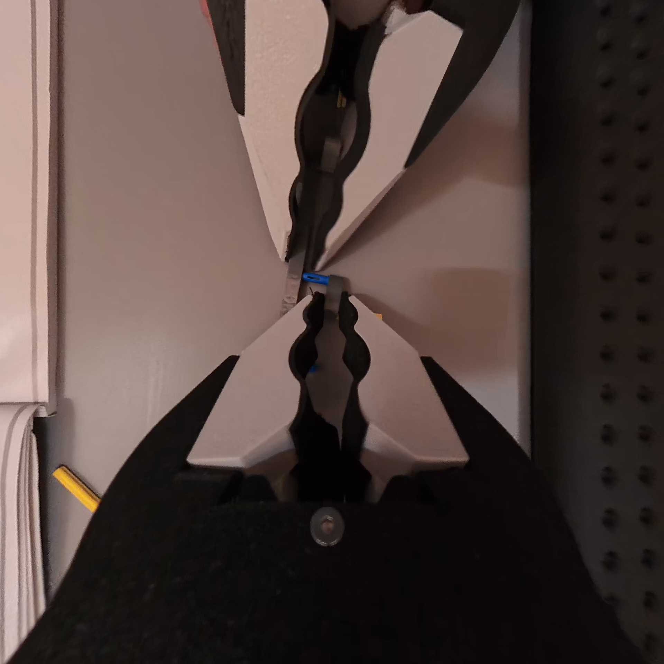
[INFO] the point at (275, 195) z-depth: 11.8 centimetres
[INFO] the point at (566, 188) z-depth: 15.5 centimetres
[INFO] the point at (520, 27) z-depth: 17.4 centimetres
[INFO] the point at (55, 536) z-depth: 13.6 centimetres
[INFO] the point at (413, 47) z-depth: 8.8 centimetres
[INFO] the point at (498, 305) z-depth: 16.6 centimetres
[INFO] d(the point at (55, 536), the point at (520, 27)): 38.7 centimetres
